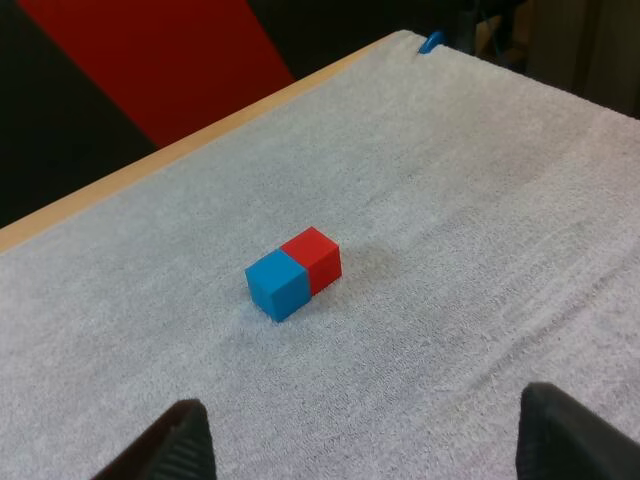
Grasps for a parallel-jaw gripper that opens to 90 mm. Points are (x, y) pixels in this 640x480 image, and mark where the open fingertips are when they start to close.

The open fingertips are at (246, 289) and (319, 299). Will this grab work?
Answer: Yes

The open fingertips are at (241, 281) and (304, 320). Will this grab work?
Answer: Yes

